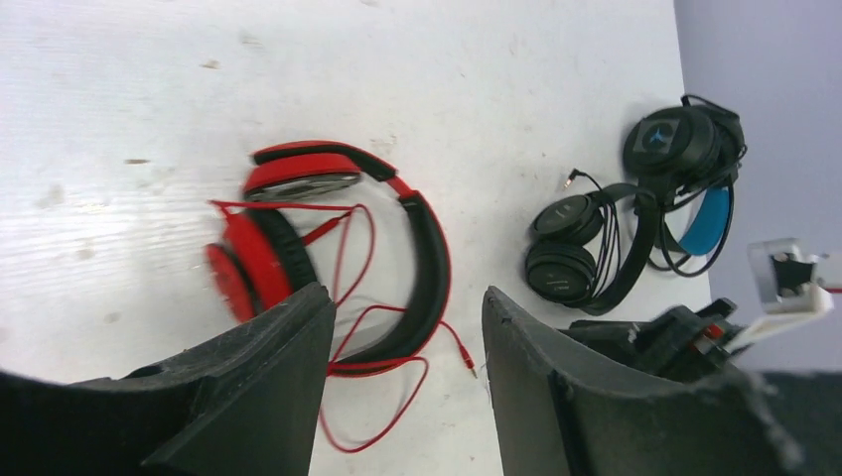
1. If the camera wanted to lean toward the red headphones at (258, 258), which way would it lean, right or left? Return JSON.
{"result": "left"}
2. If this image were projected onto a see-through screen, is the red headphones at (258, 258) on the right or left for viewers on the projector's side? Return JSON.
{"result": "left"}
